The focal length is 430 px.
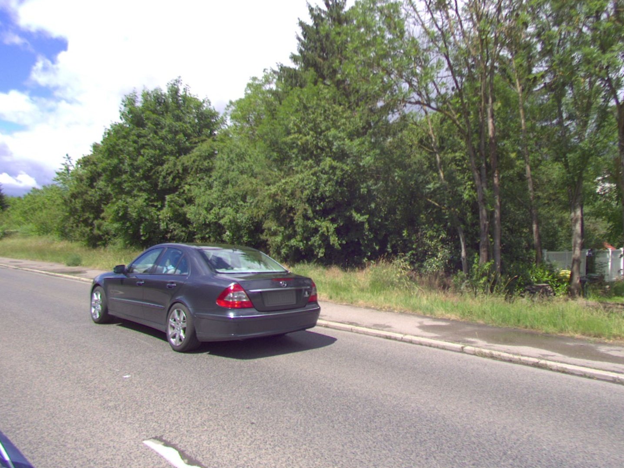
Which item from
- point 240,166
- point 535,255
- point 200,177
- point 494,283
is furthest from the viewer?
point 200,177

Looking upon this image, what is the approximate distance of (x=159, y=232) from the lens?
24.2 meters

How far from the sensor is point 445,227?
15361 millimetres

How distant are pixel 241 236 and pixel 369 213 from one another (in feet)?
24.0

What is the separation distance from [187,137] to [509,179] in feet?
58.4

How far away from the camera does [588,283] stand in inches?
725

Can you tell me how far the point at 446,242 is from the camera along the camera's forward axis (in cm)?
1571

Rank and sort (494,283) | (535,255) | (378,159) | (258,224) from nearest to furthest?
(494,283) < (378,159) < (535,255) < (258,224)

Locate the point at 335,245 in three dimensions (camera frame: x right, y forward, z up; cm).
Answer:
(97, 1717, -45)

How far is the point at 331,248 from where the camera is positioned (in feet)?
49.4

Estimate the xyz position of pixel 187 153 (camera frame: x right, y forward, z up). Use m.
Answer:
(-6.92, 24.62, 4.36)

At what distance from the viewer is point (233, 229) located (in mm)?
21097

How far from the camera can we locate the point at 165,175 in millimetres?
25019

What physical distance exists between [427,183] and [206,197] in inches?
471

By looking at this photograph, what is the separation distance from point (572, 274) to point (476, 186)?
6026 millimetres

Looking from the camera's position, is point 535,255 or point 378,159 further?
point 535,255

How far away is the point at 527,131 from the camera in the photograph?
65.1 ft

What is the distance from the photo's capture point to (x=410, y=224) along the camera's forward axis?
17.3 m

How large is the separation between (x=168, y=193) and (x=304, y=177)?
40.1 feet

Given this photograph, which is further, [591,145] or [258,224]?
[258,224]

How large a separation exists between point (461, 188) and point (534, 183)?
13.6m

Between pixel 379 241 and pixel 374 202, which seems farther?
pixel 379 241

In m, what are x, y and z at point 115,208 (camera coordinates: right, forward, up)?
(-10.80, 24.79, 1.40)
